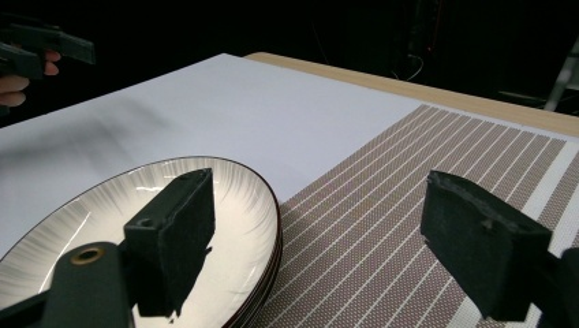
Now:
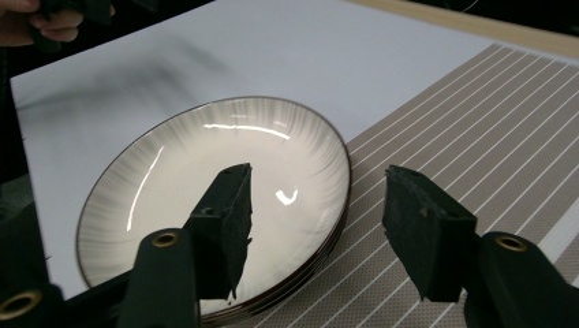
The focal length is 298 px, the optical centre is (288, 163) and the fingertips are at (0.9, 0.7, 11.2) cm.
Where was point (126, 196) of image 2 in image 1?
[43, 264]
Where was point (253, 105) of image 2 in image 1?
[193, 165]
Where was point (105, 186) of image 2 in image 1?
[18, 255]
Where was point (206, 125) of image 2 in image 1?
[145, 185]
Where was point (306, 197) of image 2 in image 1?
[237, 256]
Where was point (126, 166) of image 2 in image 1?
[48, 232]
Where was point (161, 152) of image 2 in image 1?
[90, 216]
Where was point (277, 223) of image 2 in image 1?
[209, 283]
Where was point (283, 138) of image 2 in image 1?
[221, 197]
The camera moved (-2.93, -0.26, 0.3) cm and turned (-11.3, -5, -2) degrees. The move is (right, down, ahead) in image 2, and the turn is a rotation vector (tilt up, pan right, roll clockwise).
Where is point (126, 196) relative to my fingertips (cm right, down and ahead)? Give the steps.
In image 1: (43, 264)
Lens distortion: small
With the camera's turn undone = (43, 264) rotated by (11.3, 5, 2) degrees = (90, 190)
Disparity in x = 90 - 126 = -36 px
Pixels from centre = 90 - 288 = -198 px
Depth = (focal length * move right - pixels from centre * move ahead) / disparity = (298 * (-2.93) - (-198) * 0.3) / (-36) = (-873.14 - (-59.4)) / (-36) = -813.74 / (-36) = 22.6 cm
Right of the camera = (x - centre x) * depth / focal length = (126 - 288) * 22.6 / 298 = -12.3 cm
Down from the camera = (y - centre y) * depth / focal length = (196 - 163) * 22.6 / 298 = 2.5 cm
From the fingertips = (right, down, depth) - fingertips = (-12.3, 2.5, 22.6) - (0.9, 0.7, 11.2) = (-13.2, 1.8, 11.4) cm
If I closed now, would that point be between the fingertips? no
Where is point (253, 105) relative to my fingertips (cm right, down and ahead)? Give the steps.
In image 1: (193, 165)
Lens distortion: small
With the camera's turn undone = (193, 165) rotated by (11.3, 5, 2) degrees = (221, 103)
Disparity in x = 221 - 253 = -32 px
Pixels from centre = 221 - 288 = -67 px
Depth = (focal length * move right - pixels from centre * move ahead) / disparity = (298 * (-2.93) - (-67) * 0.3) / (-32) = (-873.14 - (-20.1)) / (-32) = -853.04 / (-32) = 26.7 cm
Right of the camera = (x - centre x) * depth / focal length = (253 - 288) * 26.7 / 298 = -3.1 cm
Down from the camera = (y - centre y) * depth / focal length = (105 - 163) * 26.7 / 298 = -5.2 cm
From the fingertips = (right, down, depth) - fingertips = (-3.1, -5.2, 26.7) - (0.9, 0.7, 11.2) = (-4.0, -5.9, 15.5) cm
If I closed now, would that point be between the fingertips? no
